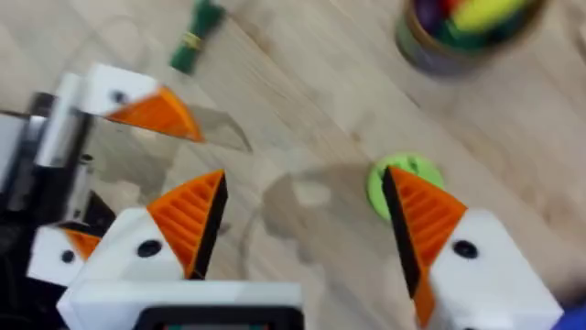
The z-distance from the camera to the spot at pixel (134, 131) is 44.3cm.
The spot at pixel (374, 280) is at a depth of 42.2cm.
The estimated depth of the vegetable at (195, 37) from the camera is 42.1cm.
From where the picture was taken, the bucket at (462, 33) is about 33.5cm away.
The distance separating the vegetable at (195, 37) and the bucket at (462, 33) is roughly 30.7cm.
Along the camera's viewing axis, the spot at pixel (535, 304) is 10.2cm out.
In this image, the depth of the spot at pixel (461, 82) is roughly 42.1cm.
